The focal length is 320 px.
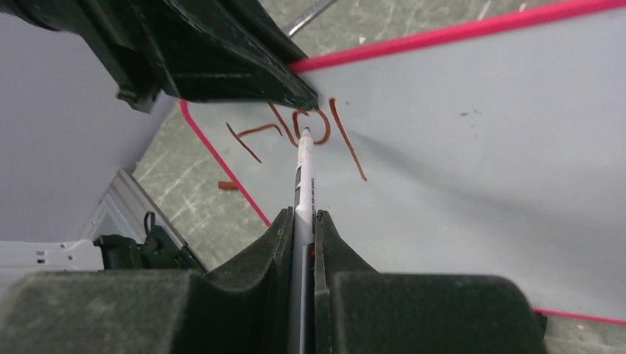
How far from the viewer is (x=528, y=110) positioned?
0.554 feet

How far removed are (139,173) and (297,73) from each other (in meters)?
0.60

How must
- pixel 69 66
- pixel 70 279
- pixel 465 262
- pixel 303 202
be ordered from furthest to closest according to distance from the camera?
pixel 69 66
pixel 465 262
pixel 303 202
pixel 70 279

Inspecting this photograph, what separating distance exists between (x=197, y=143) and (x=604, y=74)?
58.0 centimetres

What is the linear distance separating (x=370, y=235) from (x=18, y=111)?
2.012 ft

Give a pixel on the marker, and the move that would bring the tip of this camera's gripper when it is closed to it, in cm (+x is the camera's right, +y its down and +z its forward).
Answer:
(303, 172), offset (-0.2, -2.0, 0.7)

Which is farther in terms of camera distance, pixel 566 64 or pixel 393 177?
pixel 393 177

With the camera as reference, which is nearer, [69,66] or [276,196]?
[276,196]

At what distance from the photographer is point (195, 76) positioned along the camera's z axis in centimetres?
18.0

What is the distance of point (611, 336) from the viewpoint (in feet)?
0.93

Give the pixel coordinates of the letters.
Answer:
[284, 125]

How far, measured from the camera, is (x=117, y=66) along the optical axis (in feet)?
0.50

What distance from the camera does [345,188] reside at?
24.9 cm

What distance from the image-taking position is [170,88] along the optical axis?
18.2 centimetres

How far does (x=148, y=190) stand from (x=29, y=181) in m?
0.20

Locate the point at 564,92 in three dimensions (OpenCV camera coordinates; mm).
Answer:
(123, -41, 158)

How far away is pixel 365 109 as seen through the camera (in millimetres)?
193

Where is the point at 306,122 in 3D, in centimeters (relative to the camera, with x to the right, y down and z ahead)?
(-0.8, -3.5, 21.4)

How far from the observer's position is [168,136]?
0.65 m
